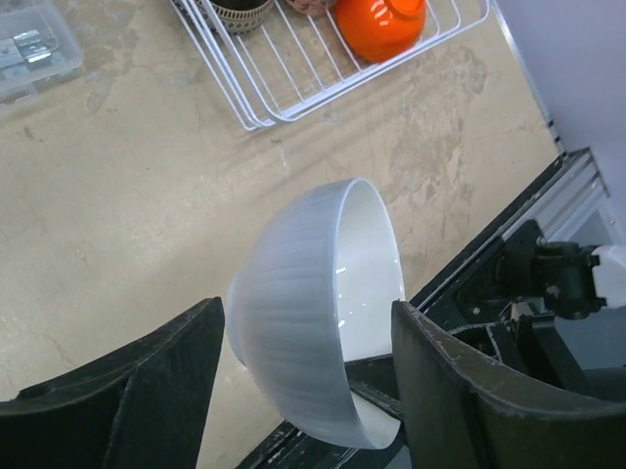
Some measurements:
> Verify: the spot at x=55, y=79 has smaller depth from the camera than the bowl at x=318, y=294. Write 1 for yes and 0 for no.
0
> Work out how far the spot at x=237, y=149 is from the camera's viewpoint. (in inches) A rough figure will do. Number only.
18
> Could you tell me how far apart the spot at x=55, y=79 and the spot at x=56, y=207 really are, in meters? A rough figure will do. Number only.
0.12
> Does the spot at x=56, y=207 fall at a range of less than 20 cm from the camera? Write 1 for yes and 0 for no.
0
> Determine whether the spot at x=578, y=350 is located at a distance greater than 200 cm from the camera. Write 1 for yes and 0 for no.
0
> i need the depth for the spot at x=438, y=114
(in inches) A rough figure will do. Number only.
23
